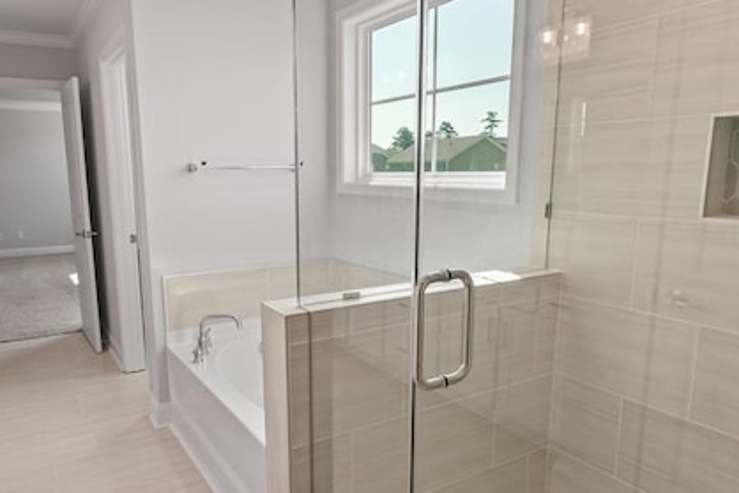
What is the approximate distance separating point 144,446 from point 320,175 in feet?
5.25

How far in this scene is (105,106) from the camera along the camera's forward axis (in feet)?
10.9

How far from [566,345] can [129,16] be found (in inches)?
94.8

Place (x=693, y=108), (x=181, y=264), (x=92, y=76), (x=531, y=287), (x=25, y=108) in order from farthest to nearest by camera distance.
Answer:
(x=25, y=108) → (x=92, y=76) → (x=181, y=264) → (x=531, y=287) → (x=693, y=108)

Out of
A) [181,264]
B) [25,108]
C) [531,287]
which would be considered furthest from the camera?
[25,108]

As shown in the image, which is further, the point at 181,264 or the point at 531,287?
the point at 181,264

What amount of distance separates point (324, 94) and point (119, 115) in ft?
5.56

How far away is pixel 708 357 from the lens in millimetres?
1720

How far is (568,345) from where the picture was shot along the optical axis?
2085 millimetres

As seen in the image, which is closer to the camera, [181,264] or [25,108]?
[181,264]

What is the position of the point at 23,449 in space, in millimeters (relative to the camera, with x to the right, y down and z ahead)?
(-1717, 1009, 2536)

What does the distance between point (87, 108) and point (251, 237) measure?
1901 millimetres

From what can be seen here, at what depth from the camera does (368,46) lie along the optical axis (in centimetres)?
219

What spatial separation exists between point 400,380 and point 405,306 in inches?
8.6

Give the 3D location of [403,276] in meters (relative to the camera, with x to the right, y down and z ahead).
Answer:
(0.10, 0.10, 1.74)

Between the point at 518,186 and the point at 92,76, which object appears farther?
the point at 92,76

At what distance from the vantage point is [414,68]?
191 centimetres

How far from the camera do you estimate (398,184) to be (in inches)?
81.3

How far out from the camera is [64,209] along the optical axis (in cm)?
852

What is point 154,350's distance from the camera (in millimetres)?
2846

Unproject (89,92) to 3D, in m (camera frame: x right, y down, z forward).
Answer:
(-1.98, -1.08, 3.78)

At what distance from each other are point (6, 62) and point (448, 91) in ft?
12.0

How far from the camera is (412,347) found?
5.19 feet
